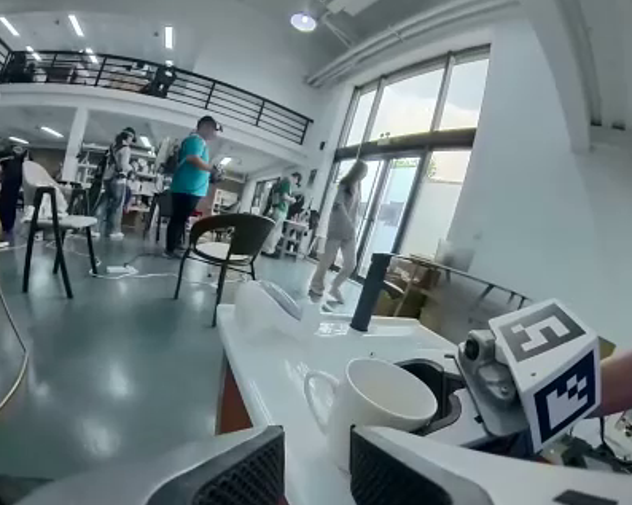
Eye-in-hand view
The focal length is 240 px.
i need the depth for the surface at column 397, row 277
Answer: 245.1 cm
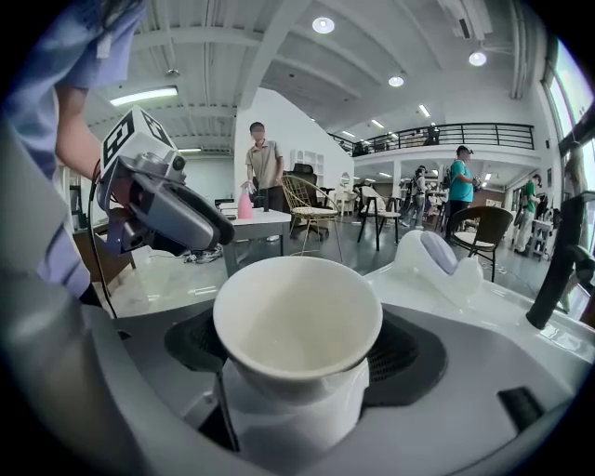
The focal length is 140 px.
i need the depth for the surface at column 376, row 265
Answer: 126.4 cm
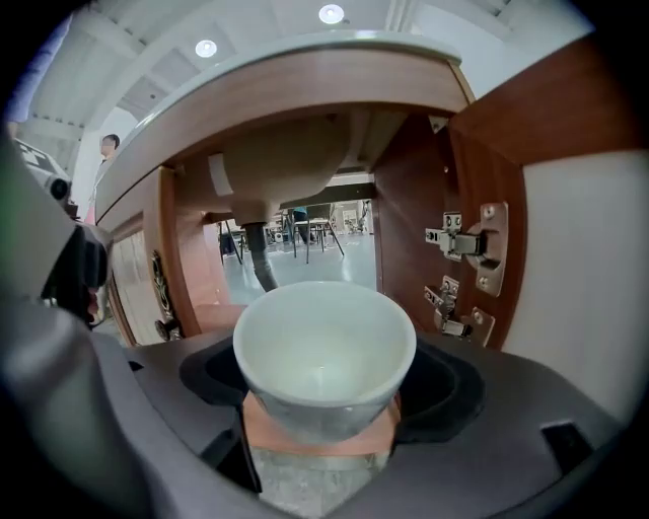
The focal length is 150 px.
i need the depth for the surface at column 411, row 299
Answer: 25.1 cm
